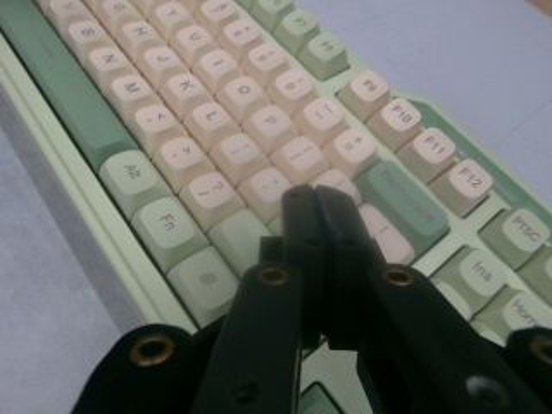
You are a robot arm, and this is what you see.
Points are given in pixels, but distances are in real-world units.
- What distance is there between pixel x=285, y=395 and pixel x=330, y=175? Reply in plain English.
- From pixel x=285, y=395 to pixel x=330, y=175 it is 100 millimetres.
- Which sits closer to the camera, pixel x=207, y=21 or pixel x=330, y=175, in this frame? Reply in plain English.
- Checking pixel x=207, y=21 against pixel x=330, y=175, the one with less depth is pixel x=330, y=175.
- Could you tell me how far apart pixel x=140, y=330 and pixel x=68, y=363 really are? Reply in plain English.
- The segment joining pixel x=140, y=330 and pixel x=68, y=363 has a length of 80 millimetres.
